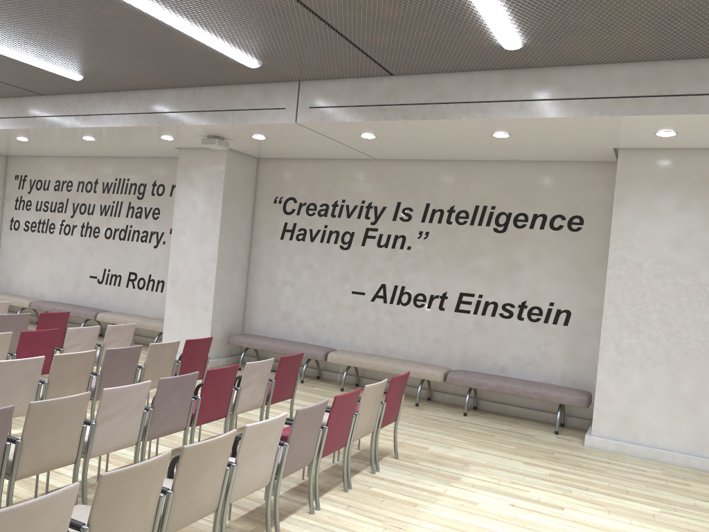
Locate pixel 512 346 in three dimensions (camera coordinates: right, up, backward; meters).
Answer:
(2.18, -1.10, -8.49)

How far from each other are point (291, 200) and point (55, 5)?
503 centimetres

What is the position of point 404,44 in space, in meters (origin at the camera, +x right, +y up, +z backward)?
(0.47, 2.09, -5.80)

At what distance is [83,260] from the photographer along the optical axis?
1233 centimetres

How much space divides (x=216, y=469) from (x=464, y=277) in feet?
19.4

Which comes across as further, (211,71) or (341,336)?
(341,336)

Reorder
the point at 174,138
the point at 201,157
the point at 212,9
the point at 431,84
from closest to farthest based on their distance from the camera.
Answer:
the point at 212,9 → the point at 431,84 → the point at 174,138 → the point at 201,157

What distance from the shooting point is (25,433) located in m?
3.79

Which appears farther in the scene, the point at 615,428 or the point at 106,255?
the point at 106,255

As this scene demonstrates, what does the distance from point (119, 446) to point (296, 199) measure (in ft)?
20.2

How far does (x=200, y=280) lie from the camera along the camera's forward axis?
9.89m

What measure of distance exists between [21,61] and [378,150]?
4.69m

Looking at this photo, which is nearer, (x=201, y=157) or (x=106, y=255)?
(x=201, y=157)

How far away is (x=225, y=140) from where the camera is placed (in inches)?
354

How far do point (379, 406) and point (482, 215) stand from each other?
4066 millimetres

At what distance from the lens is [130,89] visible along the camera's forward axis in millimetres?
8492

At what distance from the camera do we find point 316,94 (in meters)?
7.24

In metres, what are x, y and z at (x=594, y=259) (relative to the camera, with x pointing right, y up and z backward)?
(3.14, 0.09, -8.05)

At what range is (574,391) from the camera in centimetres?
768

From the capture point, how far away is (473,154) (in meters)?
8.36

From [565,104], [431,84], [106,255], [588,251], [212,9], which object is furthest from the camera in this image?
[106,255]

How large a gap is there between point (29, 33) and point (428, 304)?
601 cm

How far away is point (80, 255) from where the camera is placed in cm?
1237
